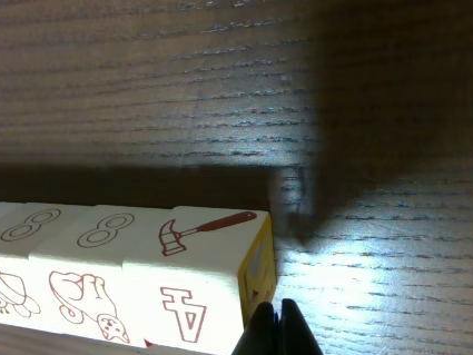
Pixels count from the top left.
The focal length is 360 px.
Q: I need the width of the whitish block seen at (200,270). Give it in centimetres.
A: 4.2cm
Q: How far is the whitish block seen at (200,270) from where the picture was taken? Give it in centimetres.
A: 8.2cm
